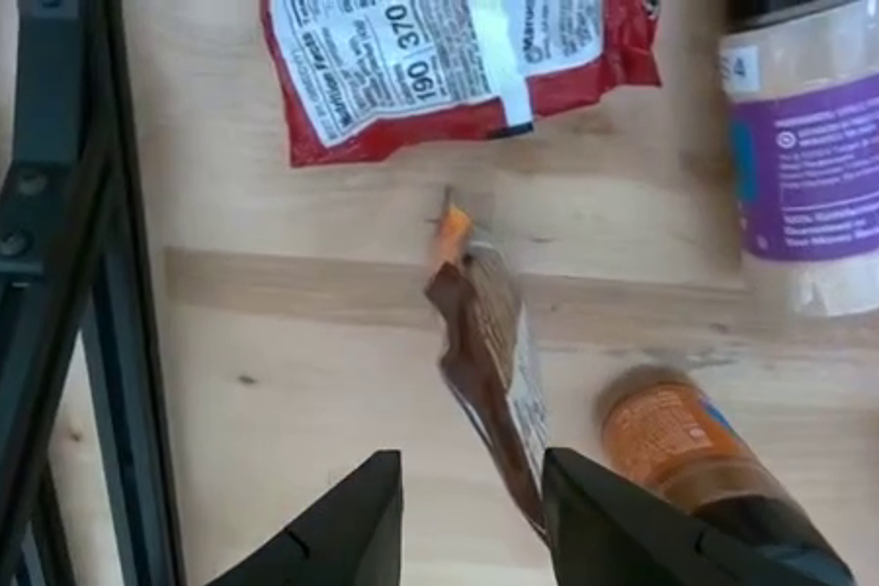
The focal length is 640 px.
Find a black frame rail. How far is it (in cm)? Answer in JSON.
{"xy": [73, 293], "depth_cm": 19.0}
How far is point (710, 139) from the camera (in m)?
0.216
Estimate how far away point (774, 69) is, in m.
0.172
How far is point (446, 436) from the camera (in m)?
0.273
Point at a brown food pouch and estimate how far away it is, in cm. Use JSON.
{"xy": [487, 372], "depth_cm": 13.6}
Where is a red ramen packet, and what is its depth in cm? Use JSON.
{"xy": [452, 71], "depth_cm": 17.7}
